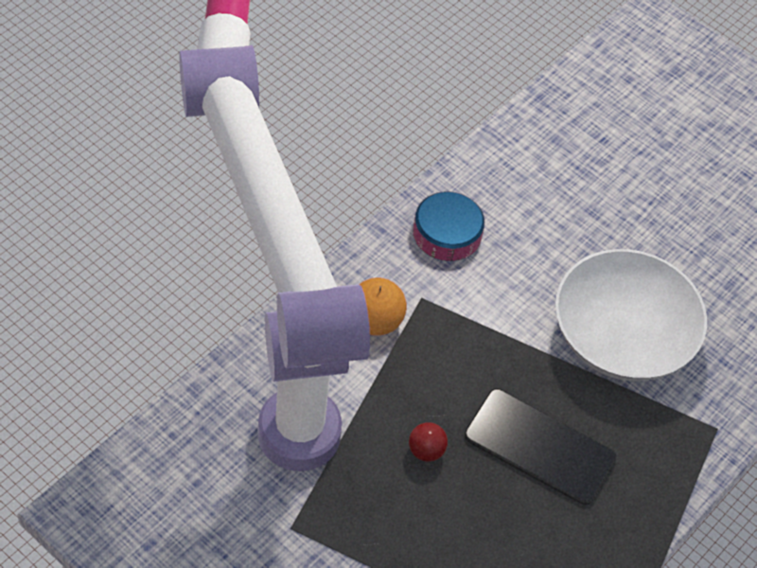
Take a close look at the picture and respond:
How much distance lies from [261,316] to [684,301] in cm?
49.6

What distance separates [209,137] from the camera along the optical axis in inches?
111.81

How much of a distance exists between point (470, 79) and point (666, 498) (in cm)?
134.2

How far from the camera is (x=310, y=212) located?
9.076 ft

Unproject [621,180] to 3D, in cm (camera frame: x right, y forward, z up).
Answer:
(30.6, 203.0, 13.1)

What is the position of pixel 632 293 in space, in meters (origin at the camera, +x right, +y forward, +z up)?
(0.303, 1.919, -0.012)

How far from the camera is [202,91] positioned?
1.646 metres

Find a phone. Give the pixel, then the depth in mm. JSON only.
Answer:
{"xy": [540, 446], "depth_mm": 1796}

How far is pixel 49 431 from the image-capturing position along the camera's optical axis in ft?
8.178

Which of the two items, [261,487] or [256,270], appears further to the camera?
[256,270]

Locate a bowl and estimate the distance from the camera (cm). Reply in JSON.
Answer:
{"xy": [630, 314], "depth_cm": 191.2}

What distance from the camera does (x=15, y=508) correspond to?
7.925 feet

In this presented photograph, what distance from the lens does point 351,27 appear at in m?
3.012

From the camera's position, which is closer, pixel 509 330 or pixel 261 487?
pixel 261 487

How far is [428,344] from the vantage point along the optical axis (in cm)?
186.9

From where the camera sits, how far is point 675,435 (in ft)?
5.994

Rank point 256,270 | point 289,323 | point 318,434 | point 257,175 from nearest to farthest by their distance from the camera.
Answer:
point 289,323, point 257,175, point 318,434, point 256,270

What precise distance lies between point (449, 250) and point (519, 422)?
0.769 feet

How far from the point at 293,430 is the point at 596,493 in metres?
0.342
